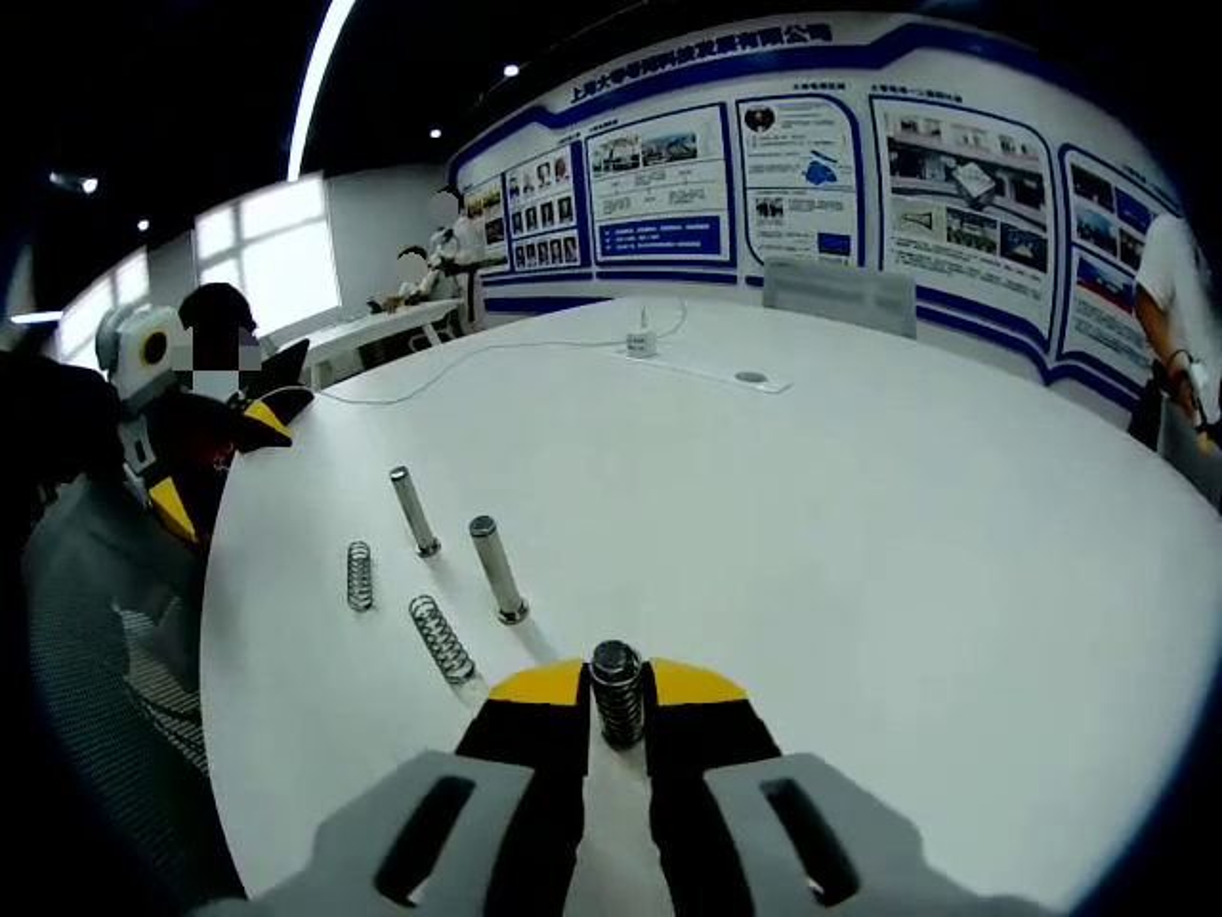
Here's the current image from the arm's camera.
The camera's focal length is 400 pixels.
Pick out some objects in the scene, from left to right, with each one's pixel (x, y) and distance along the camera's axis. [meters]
- white table: [344, 337], 1.663 m
- metal pin: [400, 478], 0.201 m
- metal pin: [512, 606], 0.182 m
- metal pin: [615, 667], 0.108 m
- white plug: [642, 342], 0.531 m
- white power strip: [674, 360], 0.540 m
- gray chair: [883, 300], 0.812 m

